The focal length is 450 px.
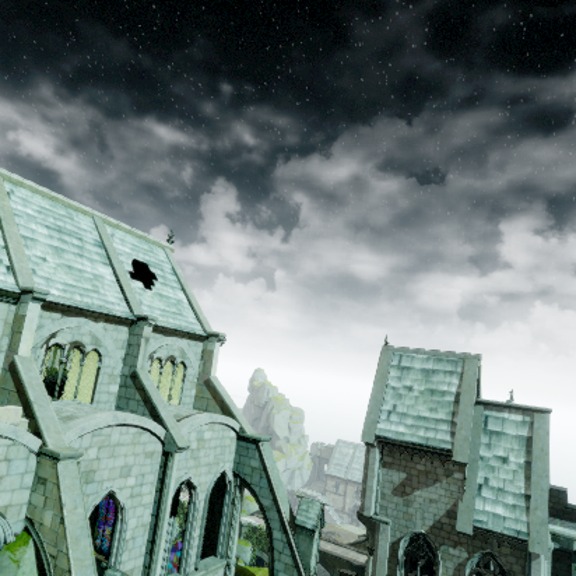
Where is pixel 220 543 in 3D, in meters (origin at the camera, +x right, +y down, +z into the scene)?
(-3.56, 13.21, 22.64)

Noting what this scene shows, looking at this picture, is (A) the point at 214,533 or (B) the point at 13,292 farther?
(A) the point at 214,533

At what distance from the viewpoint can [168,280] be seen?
27228 millimetres

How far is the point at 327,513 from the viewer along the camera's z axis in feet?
261

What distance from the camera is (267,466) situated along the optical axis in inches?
888

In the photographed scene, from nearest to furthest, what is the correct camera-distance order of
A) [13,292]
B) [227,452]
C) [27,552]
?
[27,552]
[13,292]
[227,452]

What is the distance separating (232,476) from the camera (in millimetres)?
23382

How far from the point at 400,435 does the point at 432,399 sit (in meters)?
2.80

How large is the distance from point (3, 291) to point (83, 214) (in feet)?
30.9

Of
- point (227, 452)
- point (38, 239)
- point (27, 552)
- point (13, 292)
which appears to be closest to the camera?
point (27, 552)

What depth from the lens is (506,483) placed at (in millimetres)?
23222

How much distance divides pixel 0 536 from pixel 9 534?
23 centimetres

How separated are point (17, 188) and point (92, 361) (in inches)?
545

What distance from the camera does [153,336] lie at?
896 inches

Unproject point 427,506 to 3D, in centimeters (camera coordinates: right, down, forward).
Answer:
(720, 1153, 2391)

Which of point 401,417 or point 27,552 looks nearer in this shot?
point 27,552

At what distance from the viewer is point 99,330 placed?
19.8 m

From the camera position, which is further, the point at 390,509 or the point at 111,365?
the point at 390,509

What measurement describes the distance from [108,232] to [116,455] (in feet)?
43.4

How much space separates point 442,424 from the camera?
24.7 m

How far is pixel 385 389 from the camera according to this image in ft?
88.6

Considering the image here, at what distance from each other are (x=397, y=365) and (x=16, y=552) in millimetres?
21324

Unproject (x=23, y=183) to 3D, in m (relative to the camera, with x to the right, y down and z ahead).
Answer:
(-12.98, -5.05, 20.98)
